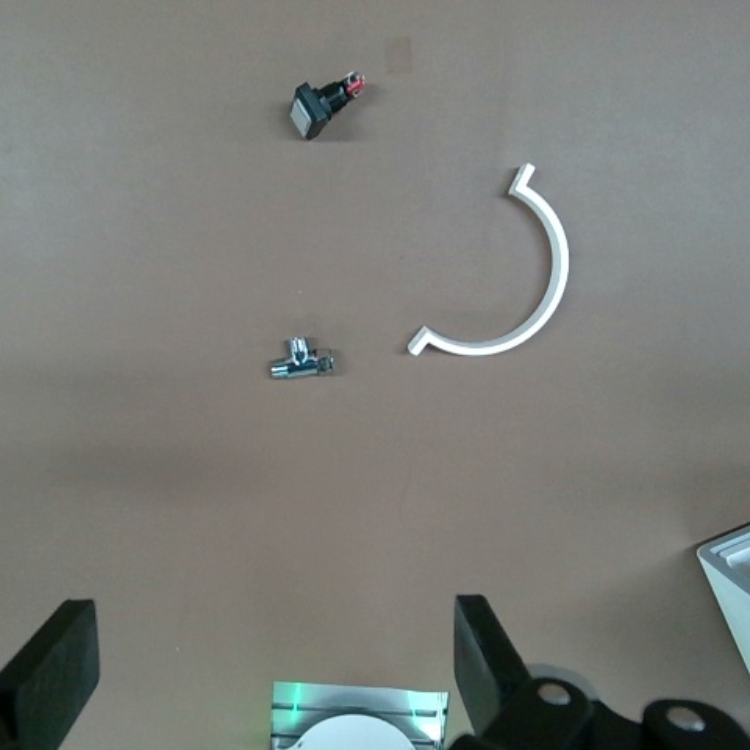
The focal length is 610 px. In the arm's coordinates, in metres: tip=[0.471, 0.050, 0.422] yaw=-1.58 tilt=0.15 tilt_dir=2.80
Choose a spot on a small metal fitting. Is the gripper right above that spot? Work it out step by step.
Small metal fitting: pixel (300, 364)
Where the gripper would land: (328, 345)
Error right in the picture ≈ -0.025 m
Error up in the picture ≈ -0.015 m
Picture right, in the arm's axes = (cos(yaw), sin(yaw)) = (cos(-1.58), sin(-1.58)) = (-0.009, -1.000)
Picture up, in the arm's axes = (-sin(yaw), cos(yaw)) = (1.000, -0.009)
Move = error right × picture right + error up × picture up = -0.025 × (-0.009, -1.000) + (-0.015) × (1.000, -0.009) = (-0.015, 0.025) m
Target = tip + move = (0.471, 0.050) + (-0.015, 0.025) = (0.456, 0.075) m
Length of the move = √((-0.015)² + 0.025²) = 0.029 m
Lined up (within 0.02 m)? 0.029 ≥ 0.02, so no
